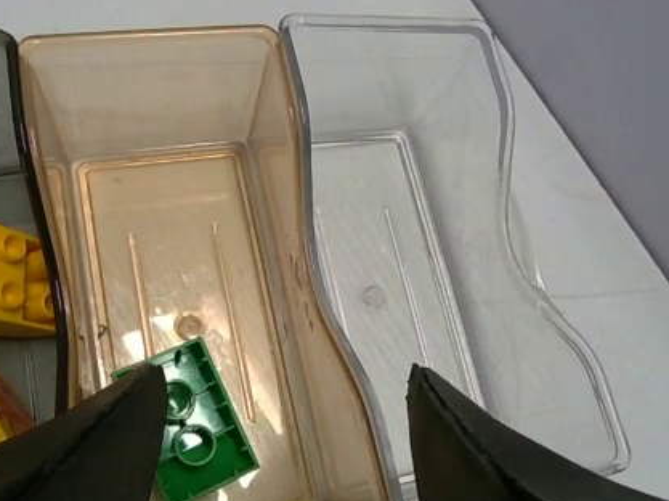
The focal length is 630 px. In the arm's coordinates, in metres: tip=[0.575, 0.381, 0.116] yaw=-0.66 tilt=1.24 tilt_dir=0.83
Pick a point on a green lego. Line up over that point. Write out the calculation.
Green lego: at (191, 429)
Going straight down, the gripper lands at: (248, 425)
Error right in the image ≈ -0.017 m
Error up in the image ≈ -0.002 m
Image right, in the arm's axes = (cos(yaw), sin(yaw)) = (cos(-0.66), sin(-0.66)) = (0.790, -0.613)
Image up, in the arm's axes = (-sin(yaw), cos(yaw)) = (0.613, 0.790)
Move = error right × image right + error up × image up = -0.017 × (0.790, -0.613) + (-0.002) × (0.613, 0.790) = (-0.015, 0.009) m
New position = tip + move = (0.575, 0.381) + (-0.015, 0.009) = (0.560, 0.390) m
Distance to move = √((-0.015)² + 0.009²) = 0.017 m
Lined up already (within 0.02 m)? 0.017 < 0.02, so yes
